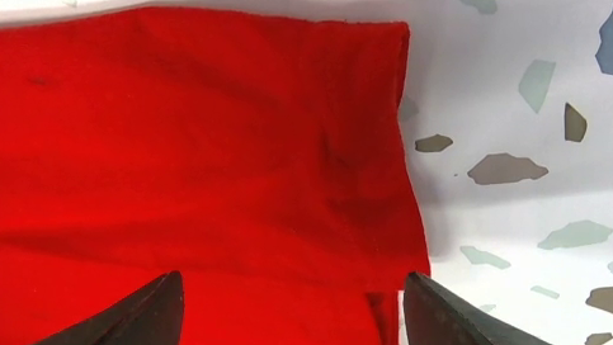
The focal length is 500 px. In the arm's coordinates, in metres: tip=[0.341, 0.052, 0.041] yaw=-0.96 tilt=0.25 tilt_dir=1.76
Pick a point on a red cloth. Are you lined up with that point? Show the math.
Red cloth: pixel (74, 160)
Spot straight below the gripper: (310, 225)
Offset right in the picture ~ -0.085 m
Offset up in the picture ~ 0.011 m
Picture right, in the arm's axes = (cos(yaw), sin(yaw)) = (cos(-0.96), sin(-0.96)) = (0.574, -0.819)
Picture up, in the arm's axes = (-sin(yaw), cos(yaw)) = (0.819, 0.574)
Move = offset right * picture right + offset up * picture up = -0.085 * (0.574, -0.819) + 0.011 * (0.819, 0.574) = (-0.040, 0.076) m
New position = tip + move = (0.341, 0.052) + (-0.040, 0.076) = (0.301, 0.128) m
Length of the move = sqrt((-0.040)**2 + 0.076**2) = 0.086 m
Lined up (within 0.02 m)? 0.086 >= 0.02, so no
